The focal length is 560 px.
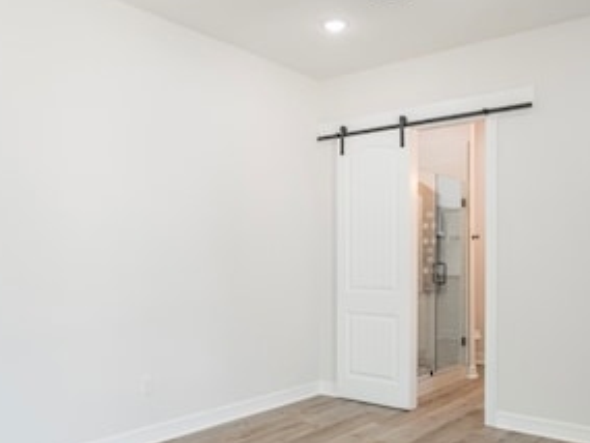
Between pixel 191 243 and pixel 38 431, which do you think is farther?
pixel 191 243

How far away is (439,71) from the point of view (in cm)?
464

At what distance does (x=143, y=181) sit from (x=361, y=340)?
2377 millimetres

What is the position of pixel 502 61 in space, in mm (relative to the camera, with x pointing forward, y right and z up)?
(4302, 1574, 1209)

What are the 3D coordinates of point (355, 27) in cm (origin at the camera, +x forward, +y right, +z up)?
(417, 44, 141)

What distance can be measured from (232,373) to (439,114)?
267 cm

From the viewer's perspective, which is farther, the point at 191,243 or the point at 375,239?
the point at 375,239

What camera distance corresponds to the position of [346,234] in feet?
16.8

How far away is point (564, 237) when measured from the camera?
3.95 m

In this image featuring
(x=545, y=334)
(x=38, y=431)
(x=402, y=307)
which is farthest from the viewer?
(x=402, y=307)

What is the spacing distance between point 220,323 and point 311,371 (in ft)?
4.02

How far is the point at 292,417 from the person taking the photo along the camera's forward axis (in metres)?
4.42

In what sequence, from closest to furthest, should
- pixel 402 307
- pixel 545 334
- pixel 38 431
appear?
pixel 38 431 < pixel 545 334 < pixel 402 307

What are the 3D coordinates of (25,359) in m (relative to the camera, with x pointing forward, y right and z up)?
(3.19, -1.54, -0.80)

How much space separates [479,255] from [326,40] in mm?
3236

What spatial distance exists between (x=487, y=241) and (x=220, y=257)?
2.06 meters

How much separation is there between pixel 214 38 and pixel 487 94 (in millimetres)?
2151

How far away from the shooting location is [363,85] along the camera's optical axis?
16.8 ft

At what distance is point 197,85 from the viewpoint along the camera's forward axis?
14.1ft

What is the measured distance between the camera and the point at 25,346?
319cm

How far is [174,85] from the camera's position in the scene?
13.5 ft

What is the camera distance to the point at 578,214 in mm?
3903

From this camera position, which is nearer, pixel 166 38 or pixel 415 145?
pixel 166 38
